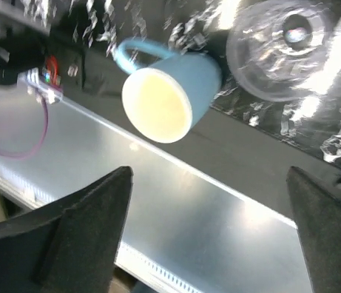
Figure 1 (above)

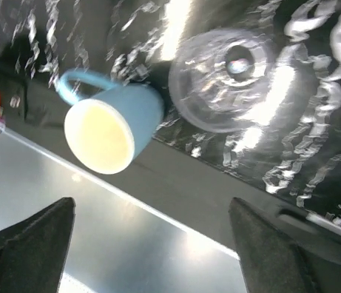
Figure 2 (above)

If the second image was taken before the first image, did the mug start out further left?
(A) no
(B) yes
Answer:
(B)
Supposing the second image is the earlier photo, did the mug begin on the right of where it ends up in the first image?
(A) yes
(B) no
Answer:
(B)
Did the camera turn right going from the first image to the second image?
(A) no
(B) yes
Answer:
(B)
